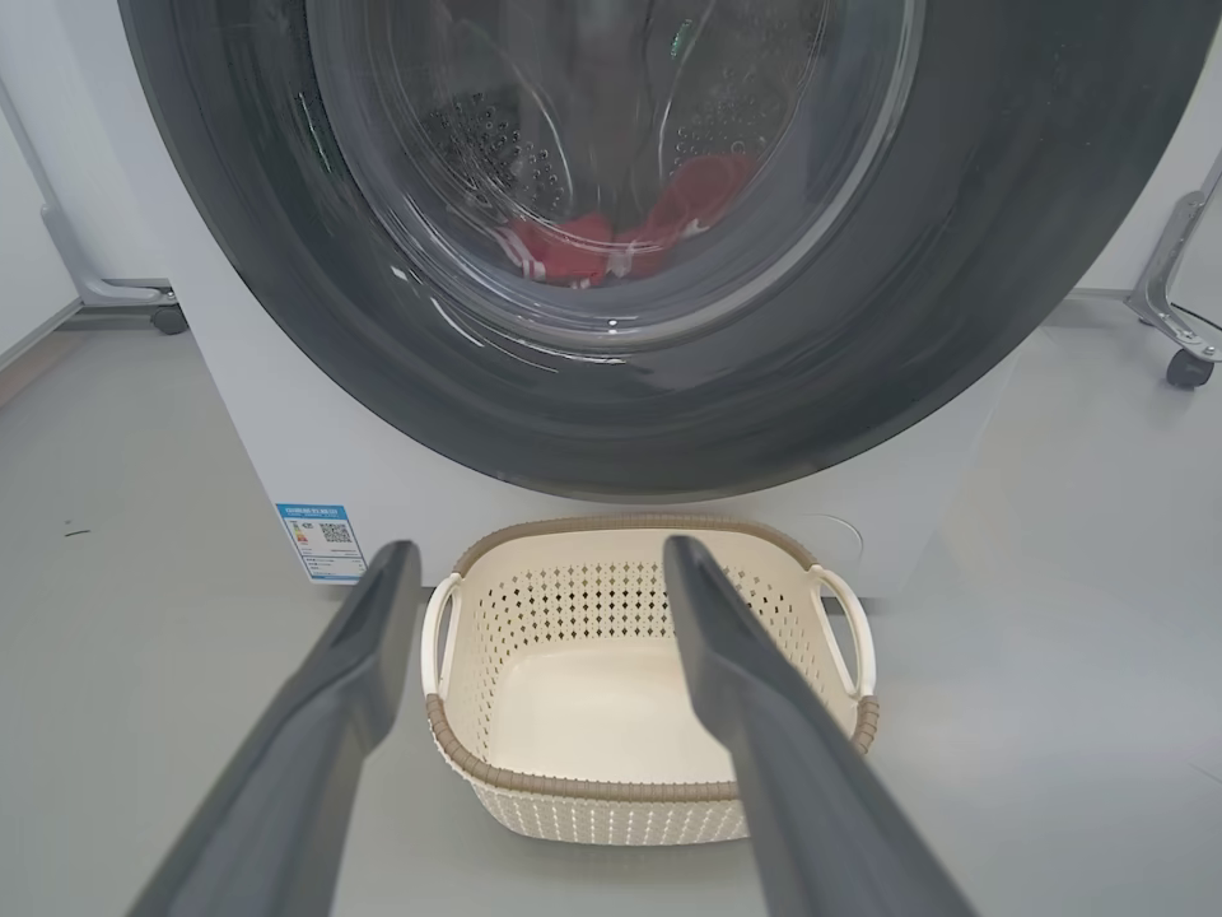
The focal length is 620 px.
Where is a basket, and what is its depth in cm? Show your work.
Location: (574, 740)
Edge pixels: (645, 517), (653, 845)
Size in the image = sqrt((653 - 645)**2 + (845 - 517)**2) = 328 px
Physical size ~ 23.9 cm
Distance = focal length * physical size / size in the image = 620 * 23.9 / 328 = 45.2 cm
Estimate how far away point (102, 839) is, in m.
0.43
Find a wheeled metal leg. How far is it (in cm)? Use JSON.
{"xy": [1190, 364], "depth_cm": 81.1}
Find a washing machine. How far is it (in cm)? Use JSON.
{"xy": [625, 256], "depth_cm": 41.4}
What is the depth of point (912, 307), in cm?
34.1
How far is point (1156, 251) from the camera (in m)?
0.89
